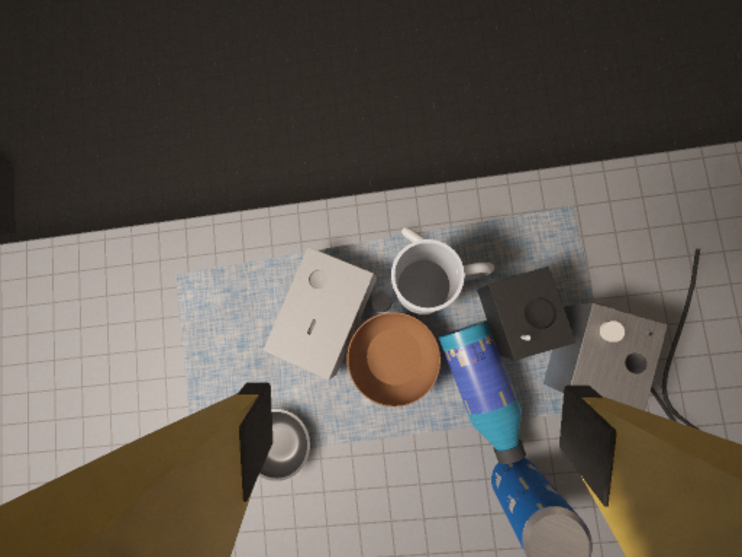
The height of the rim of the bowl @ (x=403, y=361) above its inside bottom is 34 millimetres.
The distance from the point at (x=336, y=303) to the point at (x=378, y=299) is 51 millimetres.
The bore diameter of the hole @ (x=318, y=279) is 21 millimetres.
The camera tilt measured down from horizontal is 82 deg.
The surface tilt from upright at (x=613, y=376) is 90 deg.
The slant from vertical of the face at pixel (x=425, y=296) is 90 deg.
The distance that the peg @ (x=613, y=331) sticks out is 7 millimetres.
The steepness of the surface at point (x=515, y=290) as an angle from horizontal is 0 deg.
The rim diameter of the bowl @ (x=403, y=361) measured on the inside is 97 millimetres.
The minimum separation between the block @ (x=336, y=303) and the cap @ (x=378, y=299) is 6 millimetres.
